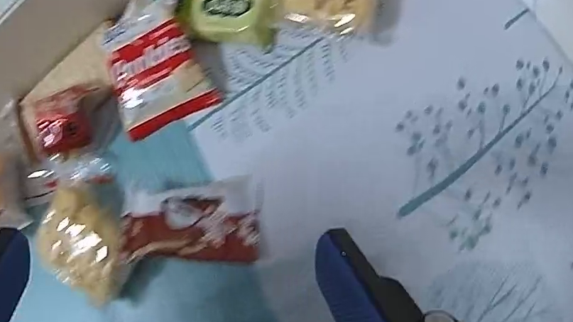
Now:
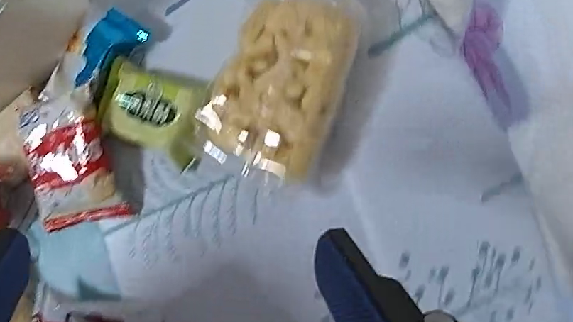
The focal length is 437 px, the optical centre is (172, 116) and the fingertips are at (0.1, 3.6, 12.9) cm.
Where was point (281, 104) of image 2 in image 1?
out of view
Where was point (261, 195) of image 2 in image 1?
[333, 57]
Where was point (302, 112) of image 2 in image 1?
out of view
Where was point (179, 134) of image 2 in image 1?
[259, 16]
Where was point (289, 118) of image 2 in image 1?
out of view
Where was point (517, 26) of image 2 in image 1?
out of view
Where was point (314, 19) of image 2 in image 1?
out of view
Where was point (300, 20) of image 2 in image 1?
out of view
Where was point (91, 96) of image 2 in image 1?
[173, 5]
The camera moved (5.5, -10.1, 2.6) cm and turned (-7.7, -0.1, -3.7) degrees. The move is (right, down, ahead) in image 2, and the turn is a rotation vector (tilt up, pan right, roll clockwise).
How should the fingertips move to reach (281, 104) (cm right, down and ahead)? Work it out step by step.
In image 1: out of view, so can't triangulate
Depth: about 19.0 cm
Right of the camera = (x - centre x) * depth / focal length = (281 - 172) * 19.0 / 437 = 4.7 cm
Down from the camera = (y - centre y) * depth / focal length = (104 - 116) * 19.0 / 437 = -0.5 cm
From the fingertips = (right, down, depth) - fingertips = (4.7, -0.5, 19.0) - (0.1, 3.6, 12.9) = (4.6, -4.1, 6.1) cm
If I closed now, would that point be between the fingertips? no
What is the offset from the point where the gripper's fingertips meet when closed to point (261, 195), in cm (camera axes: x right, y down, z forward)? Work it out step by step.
In image 1: (333, 57)
Lens distortion: small
Corrected for the turn = (333, 57) rotated by (7.7, 0.1, 3.7) degrees = (344, 7)
Shift in y = 7 - 195 = -188 px
Pixels from centre = 7 - 116 = -109 px
Depth = (focal length * move down - pixels from centre * move ahead) / shift = (437 * (-10.1) - (-109) * 2.6) / (-188) = (-4413.7 - (-283.4)) / (-188) = -4130.3 / (-188) = 22.0 cm
Right of the camera: about 4.6 cm
Down from the camera: about 4.1 cm
From the fingertips = (right, down, depth) - fingertips = (4.6, 4.1, 22.0) - (0.1, 3.6, 12.9) = (4.5, 0.5, 9.1) cm
If I closed now, would that point be between the fingertips? no
